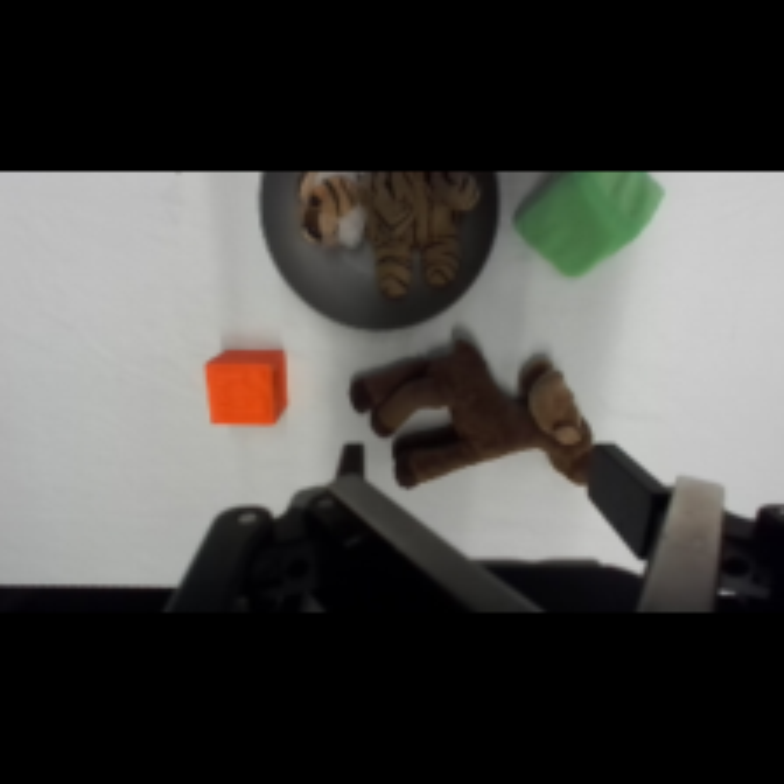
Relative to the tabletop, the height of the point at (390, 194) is 0.062 m.
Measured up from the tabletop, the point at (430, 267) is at 0.038 m.
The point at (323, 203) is 0.049 m above the tabletop.
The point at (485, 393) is 0.036 m above the tabletop.
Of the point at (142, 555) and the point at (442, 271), the point at (442, 271) is higher.
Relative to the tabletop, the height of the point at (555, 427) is 0.050 m.
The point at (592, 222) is 0.042 m above the tabletop.
